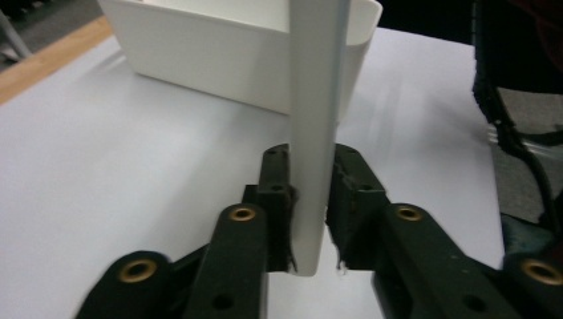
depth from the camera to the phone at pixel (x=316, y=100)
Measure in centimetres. Around 6.7cm
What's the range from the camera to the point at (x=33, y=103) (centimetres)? Around 31.5cm
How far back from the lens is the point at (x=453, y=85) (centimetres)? Around 35.8cm
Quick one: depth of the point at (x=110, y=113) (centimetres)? Around 30.7cm
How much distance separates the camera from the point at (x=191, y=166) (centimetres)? Around 26.4cm
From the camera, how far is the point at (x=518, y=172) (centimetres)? Around 107.7cm
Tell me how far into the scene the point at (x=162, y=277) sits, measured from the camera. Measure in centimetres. Around 5.8cm
